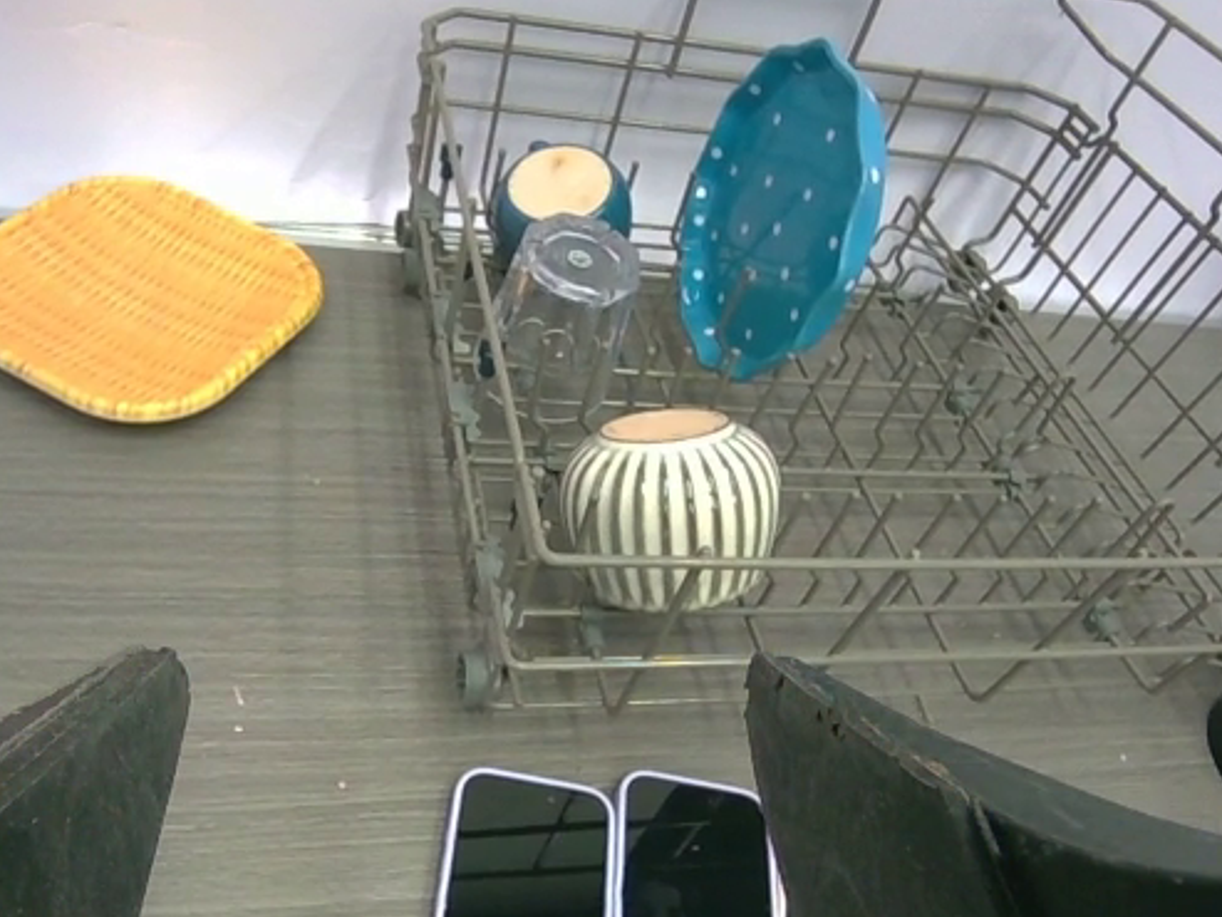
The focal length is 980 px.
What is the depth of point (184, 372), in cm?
56.7
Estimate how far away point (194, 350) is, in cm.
58.6
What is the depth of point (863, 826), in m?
0.106
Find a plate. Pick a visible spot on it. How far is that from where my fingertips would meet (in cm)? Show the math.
Where the fingertips would meet: at (463, 672), depth ≈ 14.9 cm
Plate: at (784, 206), depth ≈ 57.3 cm
Ahead = object depth − fingertip depth = 57.3 − 14.9 = 42.4 cm
Right of the fingertips ≈ 18.0 cm
Down from the fingertips ≈ -22.3 cm
Distance = √(ahead² + right² + down²) = √(42.4² + 18.0² + (-22.3)²) = 51.2 cm
